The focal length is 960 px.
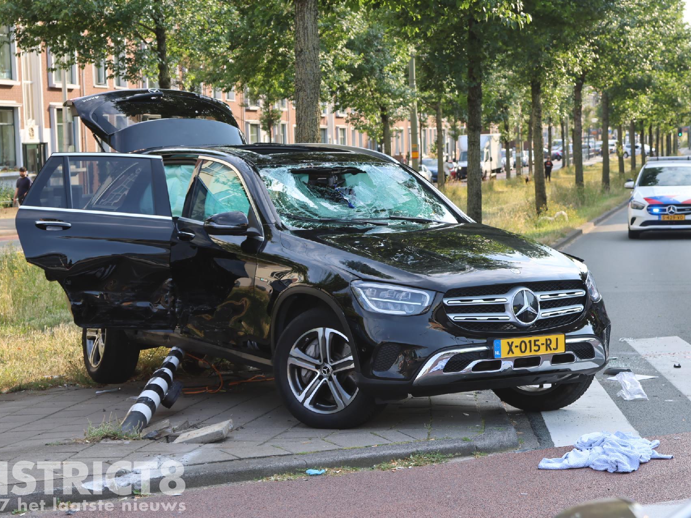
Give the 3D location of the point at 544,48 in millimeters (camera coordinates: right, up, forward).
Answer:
(3696, 3911, 17912)

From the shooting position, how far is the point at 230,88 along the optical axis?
96.6ft

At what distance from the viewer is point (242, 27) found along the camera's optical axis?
81.1 ft

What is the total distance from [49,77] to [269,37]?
21.1 metres

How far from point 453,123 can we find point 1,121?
2545cm

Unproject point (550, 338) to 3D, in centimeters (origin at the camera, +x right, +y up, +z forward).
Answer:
(126, -49, 592)

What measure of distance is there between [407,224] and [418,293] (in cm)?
128

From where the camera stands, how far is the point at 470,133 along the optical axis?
750 inches

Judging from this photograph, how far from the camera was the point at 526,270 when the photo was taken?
19.7 feet

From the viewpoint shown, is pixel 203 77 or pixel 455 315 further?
pixel 203 77

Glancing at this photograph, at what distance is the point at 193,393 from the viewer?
755 cm

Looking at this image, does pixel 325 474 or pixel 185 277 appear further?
pixel 185 277

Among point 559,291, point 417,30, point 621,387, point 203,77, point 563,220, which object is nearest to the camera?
point 559,291

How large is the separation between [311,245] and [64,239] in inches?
77.2

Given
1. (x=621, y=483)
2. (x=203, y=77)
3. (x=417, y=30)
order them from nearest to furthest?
1. (x=621, y=483)
2. (x=417, y=30)
3. (x=203, y=77)

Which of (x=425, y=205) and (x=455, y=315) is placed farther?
(x=425, y=205)

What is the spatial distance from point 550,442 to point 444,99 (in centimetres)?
1573

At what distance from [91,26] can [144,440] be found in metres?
18.0

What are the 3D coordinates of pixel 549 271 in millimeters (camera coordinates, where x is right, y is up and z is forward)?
(1285, -78, 6076)

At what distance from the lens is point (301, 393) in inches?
242

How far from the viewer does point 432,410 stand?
6673mm

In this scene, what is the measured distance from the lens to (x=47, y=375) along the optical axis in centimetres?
848

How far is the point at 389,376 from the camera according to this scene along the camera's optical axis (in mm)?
5661
